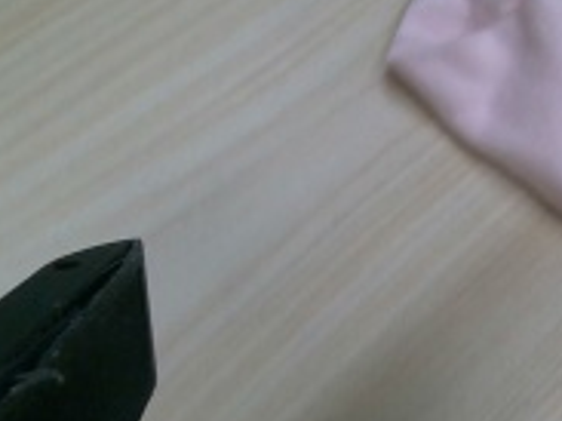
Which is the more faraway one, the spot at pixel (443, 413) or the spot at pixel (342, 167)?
spot at pixel (342, 167)

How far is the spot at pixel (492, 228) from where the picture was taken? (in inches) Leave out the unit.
7.0

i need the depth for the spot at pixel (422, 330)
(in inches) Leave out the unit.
6.7

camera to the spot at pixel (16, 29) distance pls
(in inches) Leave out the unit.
8.1

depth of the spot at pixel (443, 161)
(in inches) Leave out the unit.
7.4

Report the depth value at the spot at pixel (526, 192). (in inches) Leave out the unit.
7.2

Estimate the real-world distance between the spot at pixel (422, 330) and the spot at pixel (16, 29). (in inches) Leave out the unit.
5.6

